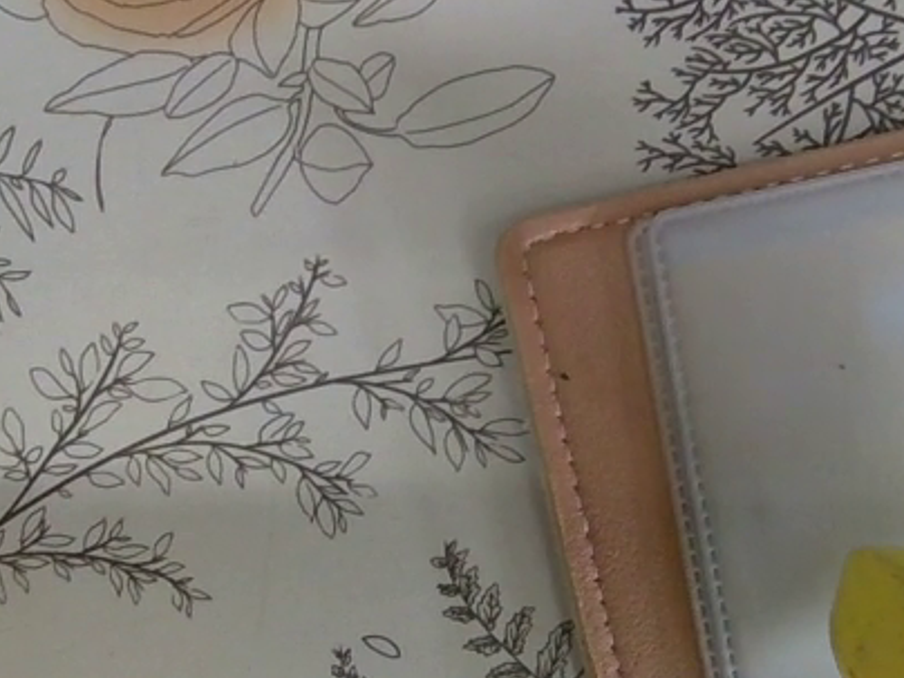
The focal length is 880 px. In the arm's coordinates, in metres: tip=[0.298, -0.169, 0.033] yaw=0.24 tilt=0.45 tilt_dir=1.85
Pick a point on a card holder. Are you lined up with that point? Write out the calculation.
Card holder: at (587, 486)
Where the gripper would land: (399, 550)
Offset right in the image ≈ 0.024 m
Offset up in the image ≈ 0.009 m
Image right, in the arm's axes = (cos(yaw), sin(yaw)) = (cos(0.24), sin(0.24)) = (0.971, 0.238)
Image up, in the arm's axes = (-sin(yaw), cos(yaw)) = (-0.238, 0.971)
Move = offset right · image right + offset up · image up = 0.024 · (0.971, 0.238) + 0.009 · (-0.238, 0.971) = (0.021, 0.014) m
Target = tip + move = (0.298, -0.169) + (0.021, 0.014) = (0.319, -0.155) m
Distance to move = √(0.021² + 0.014²) = 0.025 m
Lined up (within 0.02 m)? 0.025 ≥ 0.02, so no
